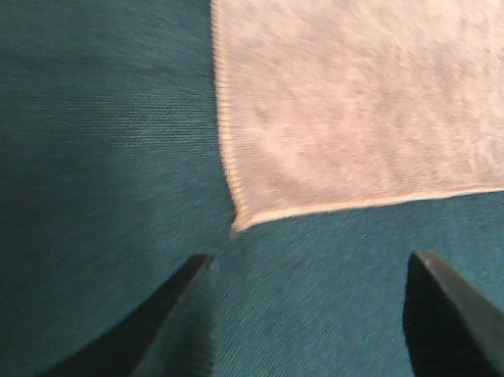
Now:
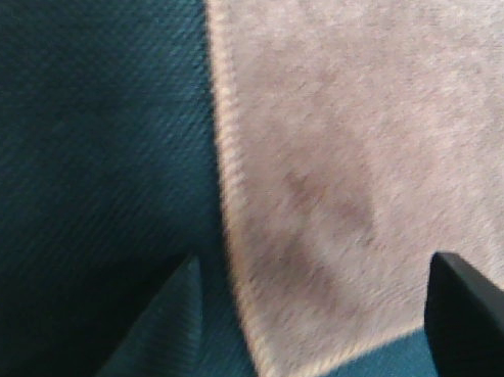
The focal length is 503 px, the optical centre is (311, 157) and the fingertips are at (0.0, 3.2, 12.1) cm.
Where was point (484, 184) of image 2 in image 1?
[377, 135]
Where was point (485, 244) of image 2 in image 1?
[379, 170]
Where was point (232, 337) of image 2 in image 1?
[222, 186]
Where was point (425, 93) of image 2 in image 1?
[336, 77]
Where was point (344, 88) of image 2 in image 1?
[286, 68]
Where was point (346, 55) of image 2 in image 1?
[287, 51]
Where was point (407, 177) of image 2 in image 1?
[325, 121]
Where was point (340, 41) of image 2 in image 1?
[284, 44]
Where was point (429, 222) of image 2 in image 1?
[341, 149]
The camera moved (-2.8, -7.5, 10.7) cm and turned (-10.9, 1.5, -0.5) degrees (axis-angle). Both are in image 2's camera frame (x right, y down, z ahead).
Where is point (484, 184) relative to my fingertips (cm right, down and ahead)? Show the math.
In image 1: (377, 135)
Lens distortion: small
Corrected for the turn = (377, 135) rotated by (10.9, -1.5, 0.5) degrees = (366, 38)
Disparity in y = 38 - 184 = -146 px
Pixels from centre = 38 - 157 = -119 px
Depth = (focal length * move down - pixels from centre * move ahead) / disparity = (503 * (-7.5) - (-119) * 10.7) / (-146) = (-3772.5 - (-1273.3)) / (-146) = -2499.2 / (-146) = 17.1 cm
Right of the camera = (x - centre x) * depth / focal length = (484 - 311) * 17.1 / 503 = 5.9 cm
Down from the camera = (y - centre y) * depth / focal length = (184 - 157) * 17.1 / 503 = 0.9 cm
From the fingertips = (right, down, depth) - fingertips = (5.9, 0.9, 17.1) - (0.0, 3.2, 12.1) = (5.9, -2.3, 5.0) cm
Between the fingers? no
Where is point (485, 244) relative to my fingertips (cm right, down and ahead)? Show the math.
In image 1: (379, 170)
Lens distortion: small
Corrected for the turn = (379, 170) rotated by (10.9, -1.5, 0.5) degrees = (367, 74)
Disparity in y = 74 - 244 = -170 px
Pixels from centre = 74 - 157 = -83 px
Depth = (focal length * move down - pixels from centre * move ahead) / disparity = (503 * (-7.5) - (-83) * 10.7) / (-170) = (-3772.5 - (-888.1)) / (-170) = -2884.4 / (-170) = 17.0 cm
Right of the camera = (x - centre x) * depth / focal length = (485 - 311) * 17.0 / 503 = 5.9 cm
Down from the camera = (y - centre y) * depth / focal length = (244 - 157) * 17.0 / 503 = 2.9 cm
From the fingertips = (right, down, depth) - fingertips = (5.9, 2.9, 17.0) - (0.0, 3.2, 12.1) = (5.9, -0.3, 4.9) cm
Between the fingers? no
